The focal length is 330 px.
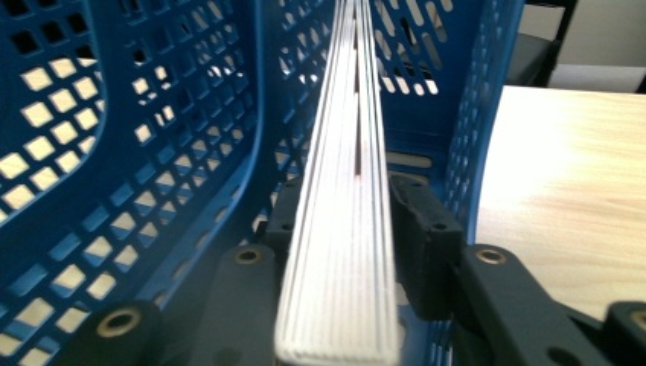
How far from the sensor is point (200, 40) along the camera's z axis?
210mm

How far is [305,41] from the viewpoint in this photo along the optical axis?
161 mm

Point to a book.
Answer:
(343, 189)

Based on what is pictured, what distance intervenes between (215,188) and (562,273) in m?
0.238

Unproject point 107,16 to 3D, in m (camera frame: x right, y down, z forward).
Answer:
(-0.097, -0.075, 0.148)

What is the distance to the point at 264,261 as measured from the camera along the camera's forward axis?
2.69 inches

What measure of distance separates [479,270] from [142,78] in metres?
0.180

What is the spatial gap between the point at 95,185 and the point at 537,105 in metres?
0.384

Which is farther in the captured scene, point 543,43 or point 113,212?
point 543,43

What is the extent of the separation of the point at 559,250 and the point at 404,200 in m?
0.179

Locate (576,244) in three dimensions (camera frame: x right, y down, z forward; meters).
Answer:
(0.163, 0.040, 0.211)

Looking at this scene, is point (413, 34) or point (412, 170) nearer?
point (413, 34)

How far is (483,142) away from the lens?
111mm

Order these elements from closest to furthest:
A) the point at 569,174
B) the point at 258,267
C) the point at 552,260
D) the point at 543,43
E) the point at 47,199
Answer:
the point at 258,267 < the point at 47,199 < the point at 552,260 < the point at 569,174 < the point at 543,43

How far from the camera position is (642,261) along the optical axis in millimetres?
200

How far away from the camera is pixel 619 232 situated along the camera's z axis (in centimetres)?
21.6

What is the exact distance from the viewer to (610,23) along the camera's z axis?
1.338m

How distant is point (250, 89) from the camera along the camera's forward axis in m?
0.275
